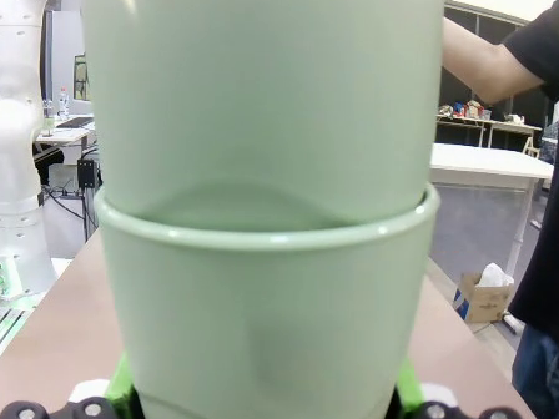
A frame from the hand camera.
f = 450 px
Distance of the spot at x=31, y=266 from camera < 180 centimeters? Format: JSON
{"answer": true}
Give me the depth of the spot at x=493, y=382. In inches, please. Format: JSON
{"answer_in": 18.6}
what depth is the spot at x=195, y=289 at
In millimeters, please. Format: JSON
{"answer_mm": 75}
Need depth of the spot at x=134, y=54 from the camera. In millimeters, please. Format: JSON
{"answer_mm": 67}
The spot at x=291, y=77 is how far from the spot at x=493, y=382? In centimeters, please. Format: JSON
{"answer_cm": 53.2}
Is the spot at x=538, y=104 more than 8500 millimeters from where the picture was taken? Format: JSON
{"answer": false}
